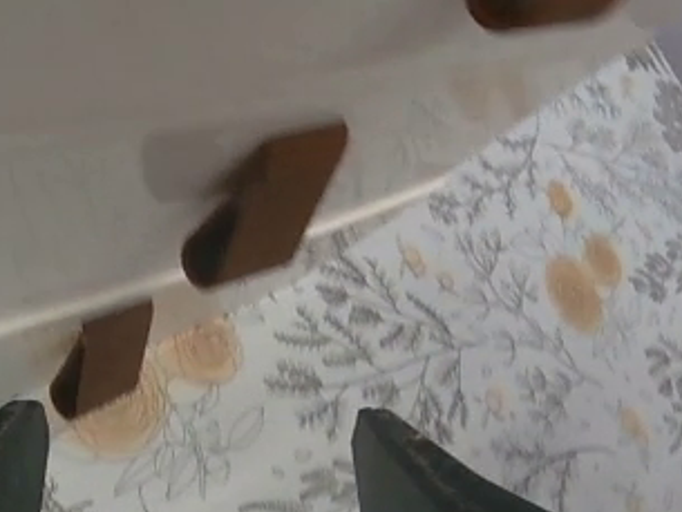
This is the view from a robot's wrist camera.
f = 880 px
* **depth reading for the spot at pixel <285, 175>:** 15.3 centimeters
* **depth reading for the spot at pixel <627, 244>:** 50.1 centimeters
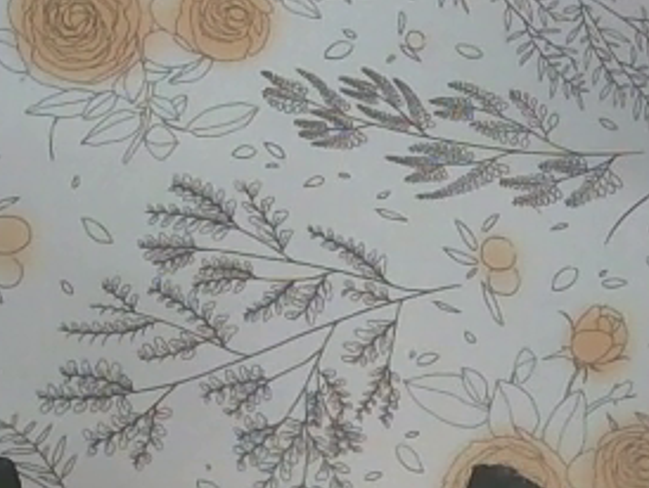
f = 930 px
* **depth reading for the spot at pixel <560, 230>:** 28.2 centimeters
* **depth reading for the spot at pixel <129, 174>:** 26.0 centimeters
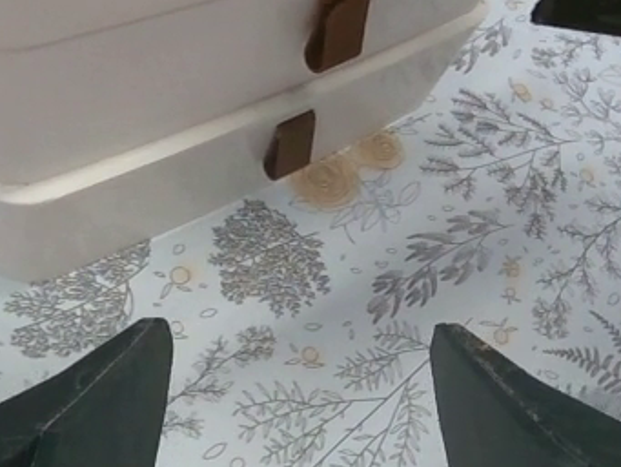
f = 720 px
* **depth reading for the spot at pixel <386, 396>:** 34.3 centimeters
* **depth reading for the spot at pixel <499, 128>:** 44.3 centimeters
